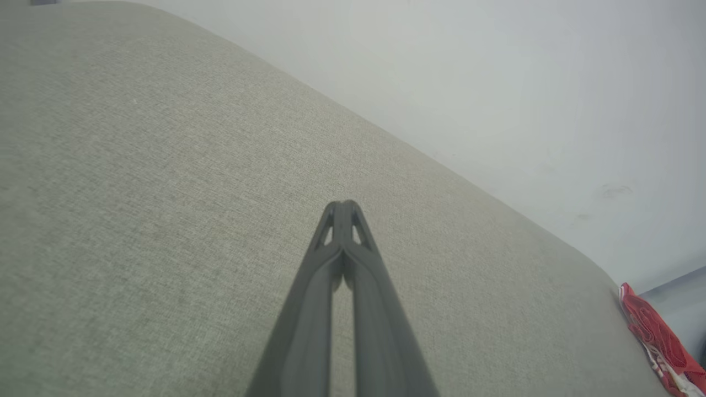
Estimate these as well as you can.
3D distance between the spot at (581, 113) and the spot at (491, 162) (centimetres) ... 21.5
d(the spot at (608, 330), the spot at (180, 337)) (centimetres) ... 53.8
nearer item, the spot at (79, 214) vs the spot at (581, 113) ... spot at (79, 214)
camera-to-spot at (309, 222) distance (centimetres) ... 23.2
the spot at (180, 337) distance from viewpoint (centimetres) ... 14.4
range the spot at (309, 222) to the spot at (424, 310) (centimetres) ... 12.5
